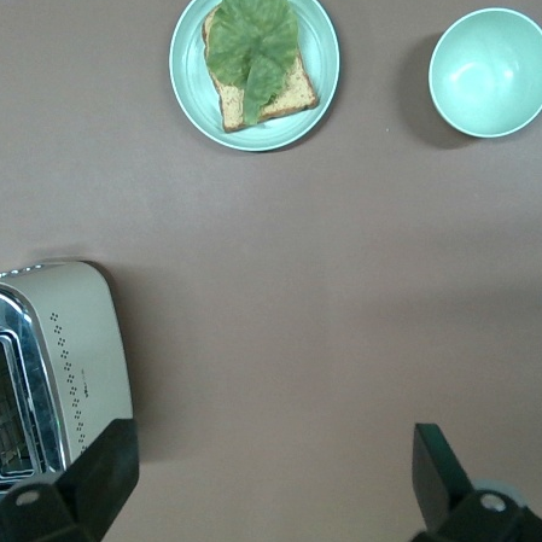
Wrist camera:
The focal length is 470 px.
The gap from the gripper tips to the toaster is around 14.7 in.
